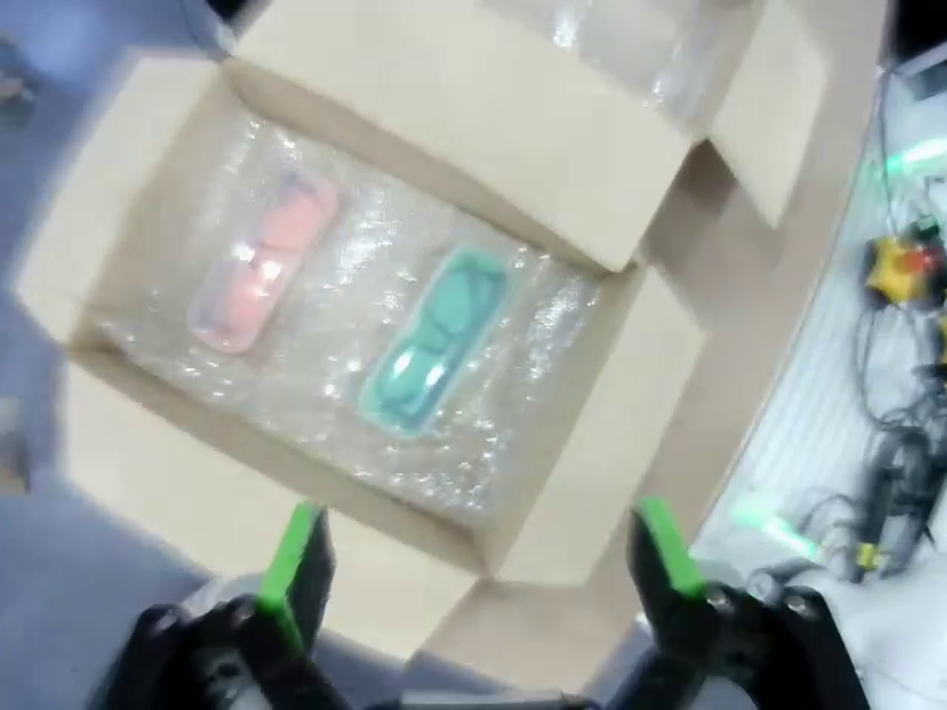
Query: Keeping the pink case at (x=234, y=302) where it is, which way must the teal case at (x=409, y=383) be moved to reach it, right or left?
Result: left
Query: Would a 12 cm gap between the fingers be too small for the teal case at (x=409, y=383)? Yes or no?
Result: no
